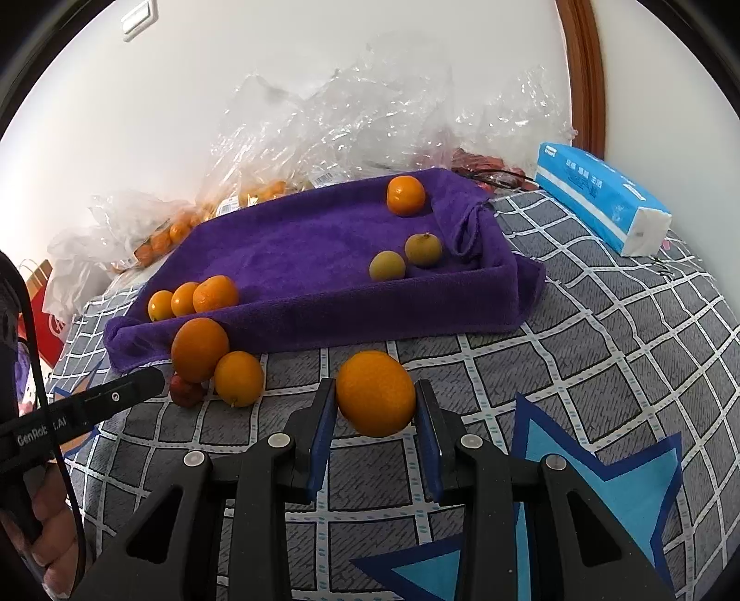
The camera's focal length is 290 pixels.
From the camera's perspective, is 'to the left of the blue tissue pack' a wrong description of where the orange at pixel x=375, y=393 is?
(A) yes (B) no
Answer: B
Rotate the picture 90 degrees clockwise: which edge, bottom or top, is the blue tissue pack now closer to?
(A) bottom (B) top
Answer: A
